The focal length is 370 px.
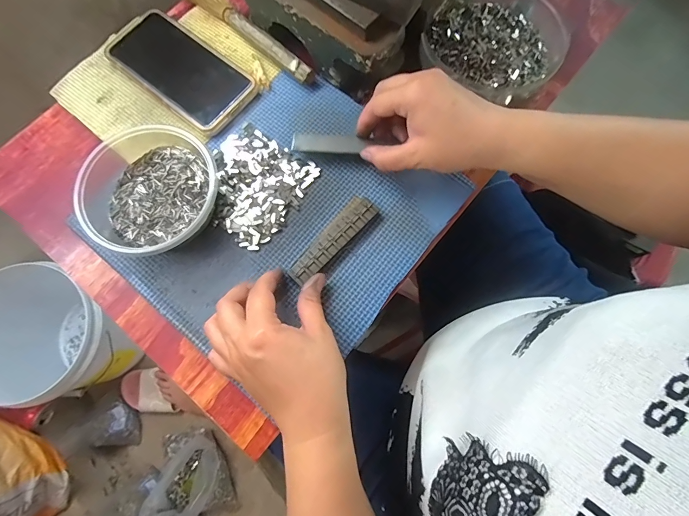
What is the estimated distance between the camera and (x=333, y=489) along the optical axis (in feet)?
0.796

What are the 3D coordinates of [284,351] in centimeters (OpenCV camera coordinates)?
(-4.1, 6.3, 24.8)

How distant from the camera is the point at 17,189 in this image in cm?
36.4

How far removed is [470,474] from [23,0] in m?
0.694

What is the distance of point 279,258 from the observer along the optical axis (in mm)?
332

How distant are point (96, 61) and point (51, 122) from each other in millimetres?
81

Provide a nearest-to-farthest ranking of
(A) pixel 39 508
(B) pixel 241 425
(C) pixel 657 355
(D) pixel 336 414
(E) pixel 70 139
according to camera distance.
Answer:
(C) pixel 657 355
(D) pixel 336 414
(B) pixel 241 425
(E) pixel 70 139
(A) pixel 39 508

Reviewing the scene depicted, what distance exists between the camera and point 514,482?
0.592ft

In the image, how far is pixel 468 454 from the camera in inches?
8.34

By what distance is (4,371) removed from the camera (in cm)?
77.5

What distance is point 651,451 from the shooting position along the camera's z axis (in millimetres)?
160

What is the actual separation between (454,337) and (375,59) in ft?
0.926

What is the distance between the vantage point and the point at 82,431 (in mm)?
831

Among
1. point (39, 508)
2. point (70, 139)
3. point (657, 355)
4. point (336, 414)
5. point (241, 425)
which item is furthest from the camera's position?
point (39, 508)

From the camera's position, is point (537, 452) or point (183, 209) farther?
point (183, 209)

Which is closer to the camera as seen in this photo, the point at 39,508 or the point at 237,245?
the point at 237,245

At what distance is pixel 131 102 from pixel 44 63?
0.851 ft

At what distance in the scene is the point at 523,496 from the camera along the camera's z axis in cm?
17.4

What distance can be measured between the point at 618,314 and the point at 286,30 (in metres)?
0.363

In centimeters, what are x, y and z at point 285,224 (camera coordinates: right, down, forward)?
(-5.5, -3.1, 33.9)

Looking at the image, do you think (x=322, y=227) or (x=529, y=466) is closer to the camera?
(x=529, y=466)

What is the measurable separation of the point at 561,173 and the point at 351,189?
17.6 cm

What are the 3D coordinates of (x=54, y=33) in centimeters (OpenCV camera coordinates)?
(-39.3, -30.4, 49.5)
